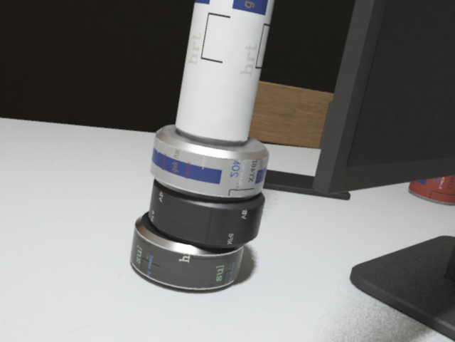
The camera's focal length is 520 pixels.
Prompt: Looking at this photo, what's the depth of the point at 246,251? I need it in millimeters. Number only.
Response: 458

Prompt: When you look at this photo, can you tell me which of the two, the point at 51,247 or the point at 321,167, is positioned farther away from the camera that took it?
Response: point at 51,247

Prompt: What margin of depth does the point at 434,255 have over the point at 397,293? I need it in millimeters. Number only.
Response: 99

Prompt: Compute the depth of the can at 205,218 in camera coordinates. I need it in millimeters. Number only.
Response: 354

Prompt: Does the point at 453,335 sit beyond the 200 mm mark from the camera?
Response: yes

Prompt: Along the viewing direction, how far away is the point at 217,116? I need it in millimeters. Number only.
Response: 349

